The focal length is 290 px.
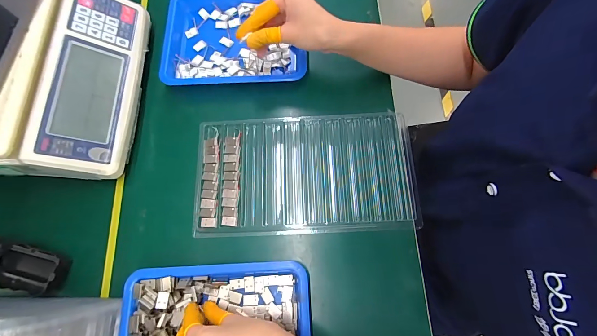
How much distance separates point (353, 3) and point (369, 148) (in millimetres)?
253

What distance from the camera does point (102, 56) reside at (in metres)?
0.414

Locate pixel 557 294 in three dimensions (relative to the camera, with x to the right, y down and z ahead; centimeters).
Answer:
(16.7, 8.2, 18.0)

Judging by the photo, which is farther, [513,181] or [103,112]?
[103,112]

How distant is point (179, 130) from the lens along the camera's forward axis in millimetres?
432

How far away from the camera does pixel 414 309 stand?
1.110 ft

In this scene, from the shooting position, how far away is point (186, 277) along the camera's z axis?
343mm

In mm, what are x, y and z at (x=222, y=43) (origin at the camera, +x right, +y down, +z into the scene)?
(-120, -197, 466)

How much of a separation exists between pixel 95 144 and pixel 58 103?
0.214ft

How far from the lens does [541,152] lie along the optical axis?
189 mm

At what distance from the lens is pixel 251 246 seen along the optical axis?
0.373 meters

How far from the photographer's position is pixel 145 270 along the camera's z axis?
0.347 metres

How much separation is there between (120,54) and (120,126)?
0.375ft

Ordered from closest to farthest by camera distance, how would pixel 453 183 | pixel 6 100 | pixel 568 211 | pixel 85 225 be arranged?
pixel 568 211
pixel 453 183
pixel 6 100
pixel 85 225

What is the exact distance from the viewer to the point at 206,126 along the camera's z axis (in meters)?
0.421

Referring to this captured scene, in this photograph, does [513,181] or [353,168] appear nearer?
[513,181]

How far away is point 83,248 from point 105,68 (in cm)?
24.7

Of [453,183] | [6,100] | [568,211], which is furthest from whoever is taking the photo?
[6,100]

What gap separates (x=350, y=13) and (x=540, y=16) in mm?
303

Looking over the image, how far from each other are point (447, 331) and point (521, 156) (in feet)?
1.288

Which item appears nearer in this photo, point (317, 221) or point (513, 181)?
point (513, 181)

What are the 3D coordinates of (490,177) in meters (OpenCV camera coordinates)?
(0.159, 0.008, 0.237)

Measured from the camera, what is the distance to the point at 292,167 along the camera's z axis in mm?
408
